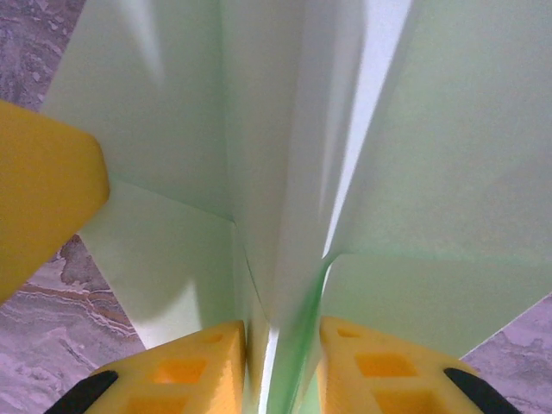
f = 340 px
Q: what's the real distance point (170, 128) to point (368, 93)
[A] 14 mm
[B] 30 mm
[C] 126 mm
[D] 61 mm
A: [D]
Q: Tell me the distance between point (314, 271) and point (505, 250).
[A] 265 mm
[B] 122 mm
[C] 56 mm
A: [C]
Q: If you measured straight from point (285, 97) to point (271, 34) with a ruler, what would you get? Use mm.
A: 19 mm
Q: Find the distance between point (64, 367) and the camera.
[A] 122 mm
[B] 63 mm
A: [A]
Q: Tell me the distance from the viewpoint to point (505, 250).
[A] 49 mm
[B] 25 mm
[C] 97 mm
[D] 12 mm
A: [C]
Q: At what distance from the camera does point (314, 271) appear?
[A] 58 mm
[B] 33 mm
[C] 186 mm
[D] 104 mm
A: [D]
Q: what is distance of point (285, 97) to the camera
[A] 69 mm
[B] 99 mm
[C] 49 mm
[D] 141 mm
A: [B]
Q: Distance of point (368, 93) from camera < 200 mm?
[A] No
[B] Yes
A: [B]
